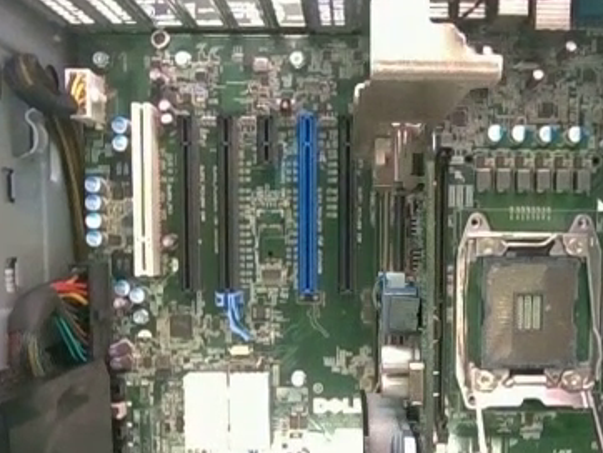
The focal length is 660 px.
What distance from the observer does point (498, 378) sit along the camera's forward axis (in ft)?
1.086

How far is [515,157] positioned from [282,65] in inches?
5.06

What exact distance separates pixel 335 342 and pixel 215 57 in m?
0.159

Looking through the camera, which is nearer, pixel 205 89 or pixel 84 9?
pixel 84 9

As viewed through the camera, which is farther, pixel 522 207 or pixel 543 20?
pixel 522 207

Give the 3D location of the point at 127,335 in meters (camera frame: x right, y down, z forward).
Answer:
(-0.091, 0.058, 0.349)

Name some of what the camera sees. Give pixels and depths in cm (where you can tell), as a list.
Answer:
- gpu (397, 368)
- processor socket (523, 310): 33.2 cm

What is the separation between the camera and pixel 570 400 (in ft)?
1.050

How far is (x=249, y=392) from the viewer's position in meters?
0.339

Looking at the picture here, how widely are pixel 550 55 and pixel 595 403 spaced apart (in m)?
0.184

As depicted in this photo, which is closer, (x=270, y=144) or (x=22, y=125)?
(x=22, y=125)

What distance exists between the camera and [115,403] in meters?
0.347

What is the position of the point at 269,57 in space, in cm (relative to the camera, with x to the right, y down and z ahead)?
(-1.6, -8.6, 34.7)

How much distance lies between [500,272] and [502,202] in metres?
0.036

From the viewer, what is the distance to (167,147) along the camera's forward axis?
349 millimetres

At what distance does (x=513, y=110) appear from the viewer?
13.27 inches

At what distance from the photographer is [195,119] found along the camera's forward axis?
34.8 centimetres

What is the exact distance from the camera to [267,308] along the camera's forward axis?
34.4cm
